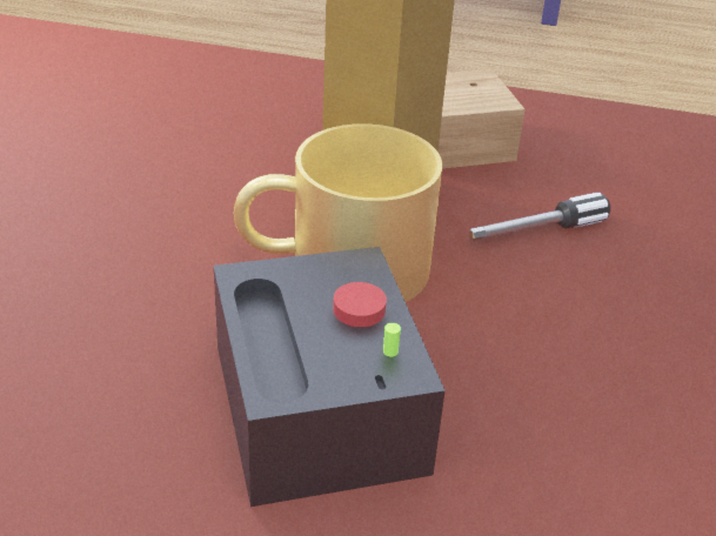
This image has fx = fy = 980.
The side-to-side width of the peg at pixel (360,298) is 29 millimeters.
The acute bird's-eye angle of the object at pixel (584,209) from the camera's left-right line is 23°.
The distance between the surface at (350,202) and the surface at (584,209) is 213 millimeters.
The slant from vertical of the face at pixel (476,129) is 0°.
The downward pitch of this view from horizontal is 37°.
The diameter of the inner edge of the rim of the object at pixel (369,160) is 88 millimeters.
